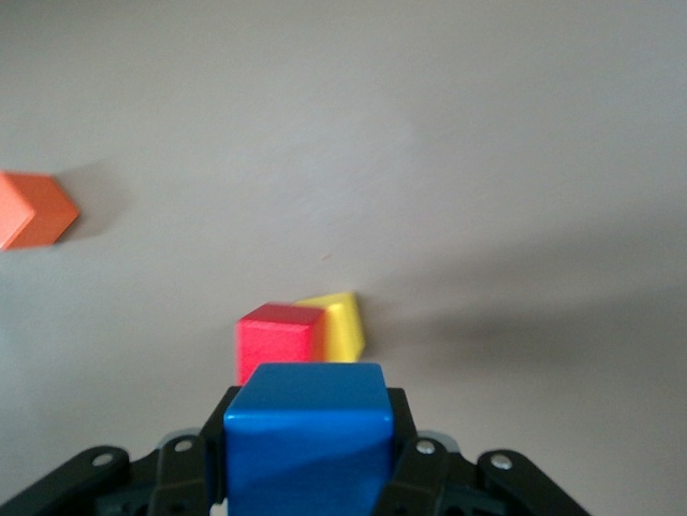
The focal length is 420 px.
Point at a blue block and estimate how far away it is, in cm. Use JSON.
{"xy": [308, 427], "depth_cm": 12.8}
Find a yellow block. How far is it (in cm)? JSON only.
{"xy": [345, 343], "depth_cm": 31.2}
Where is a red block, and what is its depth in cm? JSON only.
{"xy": [277, 332], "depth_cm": 26.3}
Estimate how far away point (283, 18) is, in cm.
33.4
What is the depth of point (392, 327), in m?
0.35
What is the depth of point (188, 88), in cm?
35.8
